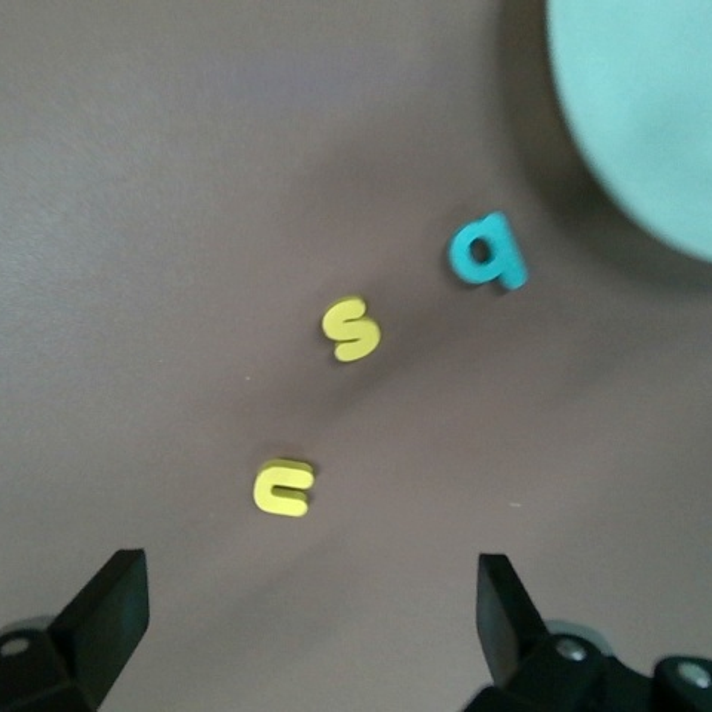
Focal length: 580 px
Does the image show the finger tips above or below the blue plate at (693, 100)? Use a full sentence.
In the image, the finger tips are below the blue plate at (693, 100).
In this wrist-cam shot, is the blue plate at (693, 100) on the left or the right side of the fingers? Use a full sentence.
Aligning the TCP with the blue plate at (693, 100) requires a shift to the right.
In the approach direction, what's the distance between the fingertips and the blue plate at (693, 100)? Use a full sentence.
The gripper's remaining advance to be level with the blue plate at (693, 100) is 72 mm.
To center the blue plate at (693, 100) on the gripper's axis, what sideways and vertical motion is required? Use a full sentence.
In the gripper's frame, pointing the fingers straight at the blue plate at (693, 100) calls for a shift of 142 mm to the right and 152 mm up.
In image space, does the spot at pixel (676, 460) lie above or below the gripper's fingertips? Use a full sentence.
In the image, the spot at pixel (676, 460) is above the gripper's fingertips.
